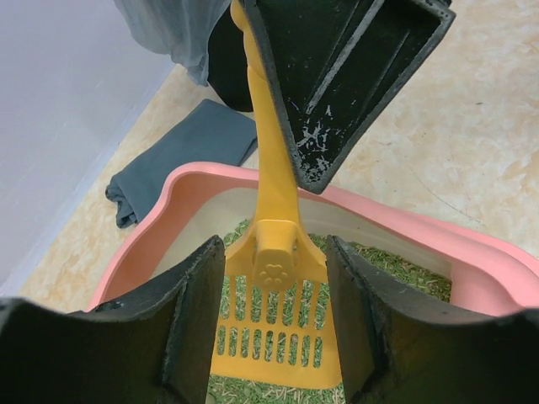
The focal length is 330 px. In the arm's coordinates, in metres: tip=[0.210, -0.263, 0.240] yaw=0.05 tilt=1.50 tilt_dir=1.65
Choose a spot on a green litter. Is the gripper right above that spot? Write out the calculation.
Green litter: pixel (227, 390)
Where the gripper would land: (275, 244)
Gap right in the picture ~ -0.139 m
Gap up in the picture ~ -0.036 m
Picture right, in the arm's axes = (cos(yaw), sin(yaw)) = (cos(0.05), sin(0.05)) = (0.999, 0.050)
Picture up, in the arm's axes = (-sin(yaw), cos(yaw)) = (-0.050, 0.999)
Move = gap right * picture right + gap up * picture up = -0.139 * (0.999, 0.050) + (-0.036) * (-0.050, 0.999) = (-0.137, -0.043) m
Target = tip + move = (0.210, -0.263) + (-0.137, -0.043) = (0.073, -0.306) m
Distance to move = sqrt((-0.137)**2 + (-0.043)**2) = 0.144 m
Lined up (within 0.02 m)? 0.144 >= 0.02, so no
